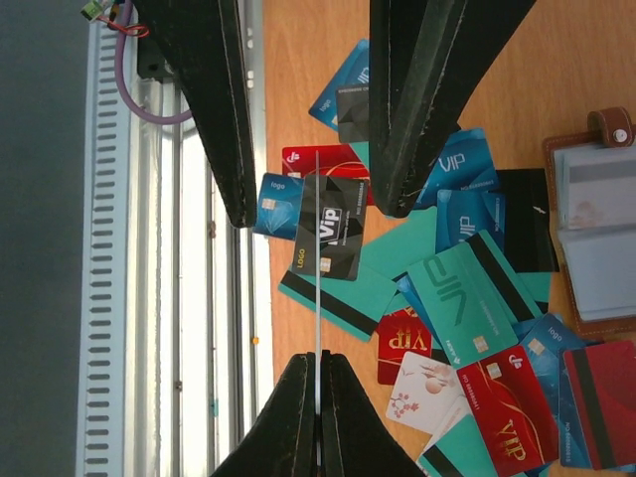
If the teal credit card at pixel (471, 322) were knocked straight sideways toward the closer of the photo's left and right edges, which edge would it head for, left or right?
Answer:
Right.
Starting a slow downward pan at the top of the picture, which would a viewer see before the other: the teal credit card at pixel (471, 322) or the blue card at pixel (467, 213)?
Answer:
The blue card.
If I push the teal credit card at pixel (471, 322) from its right side, will it move away from the centre or toward the centre of the photo?
Answer:
Toward the centre.
